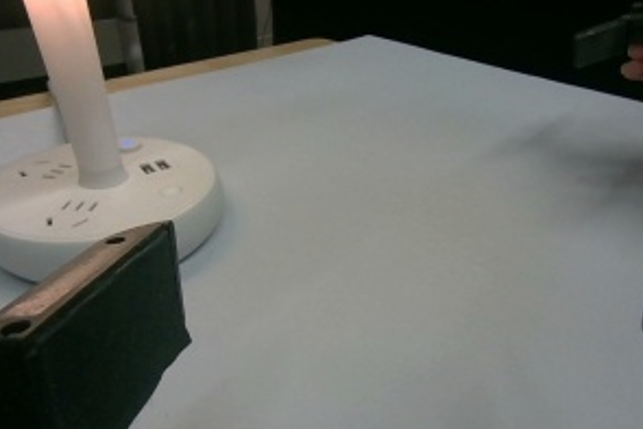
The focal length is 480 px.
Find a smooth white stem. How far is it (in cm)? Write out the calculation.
Location: (88, 118)
Edges: (48, 77), (98, 62)
Apparent span = √((98 - 48)² + (77 - 62)²) = 52 px
Physical span ≈ 2.2 cm
Depth = focal length × physical span / apparent span = 480 × 2.2 / 52 = 20.3 cm
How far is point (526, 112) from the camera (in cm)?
48.2
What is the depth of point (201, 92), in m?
0.452
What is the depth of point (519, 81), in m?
0.573
